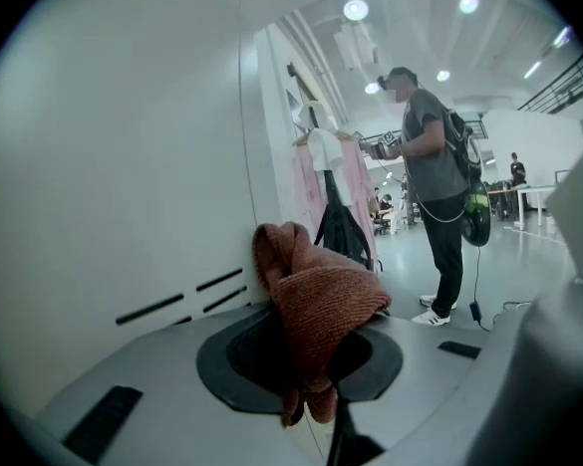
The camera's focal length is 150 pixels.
The point at (346, 270) and the point at (342, 240): how much farther off is the second one?
62.7 centimetres
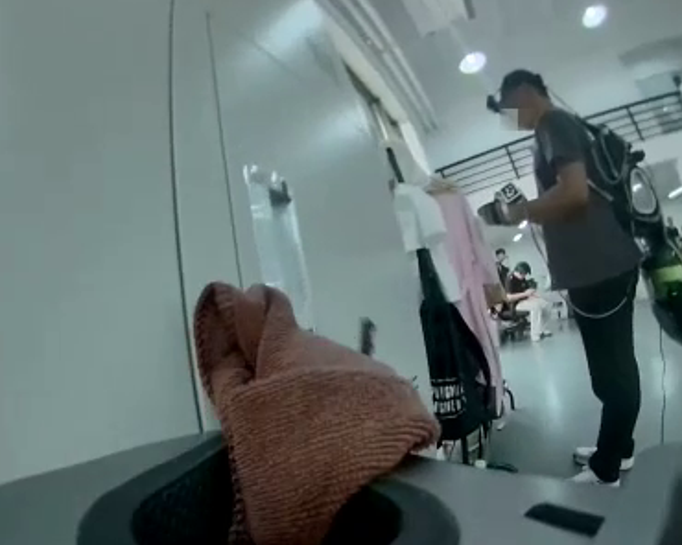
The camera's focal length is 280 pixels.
The point at (338, 463) and the point at (432, 151): how much farther off is the second one?
581.5 centimetres
